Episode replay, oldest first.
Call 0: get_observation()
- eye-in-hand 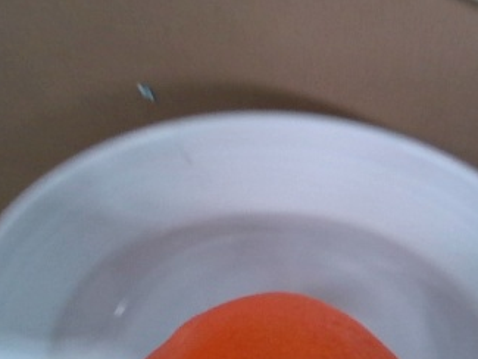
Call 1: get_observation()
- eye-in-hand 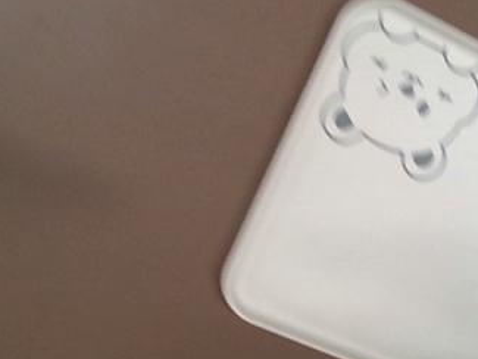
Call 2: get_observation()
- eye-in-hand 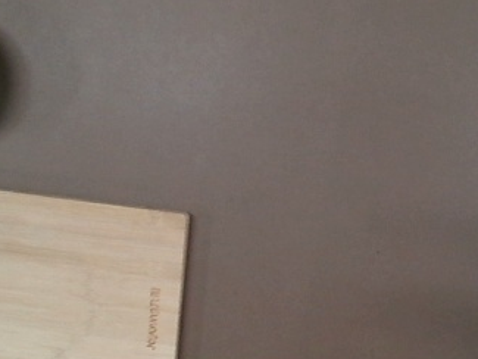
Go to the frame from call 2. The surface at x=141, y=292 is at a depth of 62.5 centimeters.
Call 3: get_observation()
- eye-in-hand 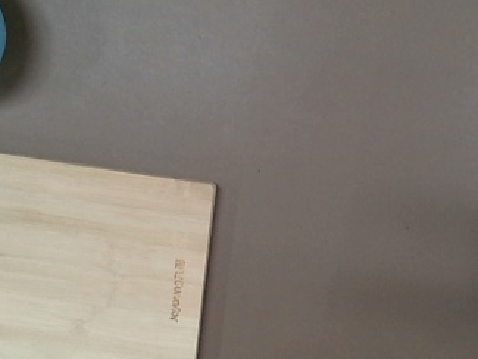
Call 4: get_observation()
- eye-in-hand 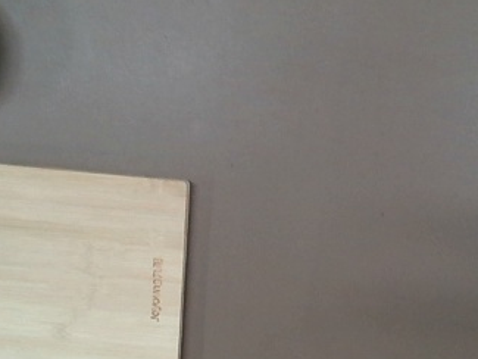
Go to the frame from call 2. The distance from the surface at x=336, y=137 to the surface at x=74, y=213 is 29.0 centimeters.
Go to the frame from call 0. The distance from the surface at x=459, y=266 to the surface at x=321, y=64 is 7.8 centimeters.
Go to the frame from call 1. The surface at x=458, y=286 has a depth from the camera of 44.2 centimeters.
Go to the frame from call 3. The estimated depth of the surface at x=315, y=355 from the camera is 61.5 centimeters.
